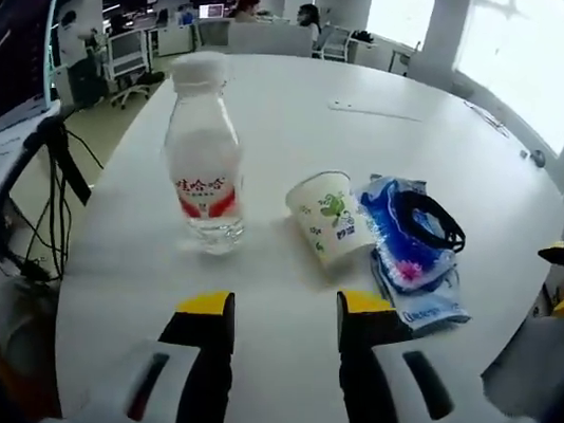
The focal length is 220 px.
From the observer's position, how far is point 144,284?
184 mm

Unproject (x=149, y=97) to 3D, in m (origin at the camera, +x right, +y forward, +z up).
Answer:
(-1.744, 2.249, 1.438)

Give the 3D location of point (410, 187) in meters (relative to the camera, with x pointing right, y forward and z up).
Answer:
(0.180, 0.276, 0.031)

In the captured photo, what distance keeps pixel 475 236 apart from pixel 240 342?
37.5 centimetres

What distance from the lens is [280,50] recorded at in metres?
0.906

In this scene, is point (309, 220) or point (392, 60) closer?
point (309, 220)

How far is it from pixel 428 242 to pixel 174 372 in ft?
0.810

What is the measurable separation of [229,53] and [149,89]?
97.26 inches

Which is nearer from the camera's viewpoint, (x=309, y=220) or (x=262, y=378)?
(x=262, y=378)

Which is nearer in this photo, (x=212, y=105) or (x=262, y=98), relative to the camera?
(x=212, y=105)

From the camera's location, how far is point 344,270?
0.725ft

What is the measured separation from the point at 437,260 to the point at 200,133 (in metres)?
0.238

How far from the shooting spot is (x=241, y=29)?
0.798 meters

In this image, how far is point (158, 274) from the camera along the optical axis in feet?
0.636

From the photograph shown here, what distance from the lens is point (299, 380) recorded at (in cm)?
14.8

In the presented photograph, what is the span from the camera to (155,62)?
10.781ft

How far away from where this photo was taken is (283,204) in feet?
0.887

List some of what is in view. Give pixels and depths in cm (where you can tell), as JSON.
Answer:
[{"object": "capped water bottle", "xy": [203, 161]}, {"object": "blue-and-white bag", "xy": [412, 251], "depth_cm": 21.1}, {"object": "black coiled cable", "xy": [436, 221]}, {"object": "paper cup", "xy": [331, 216], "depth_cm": 19.4}]
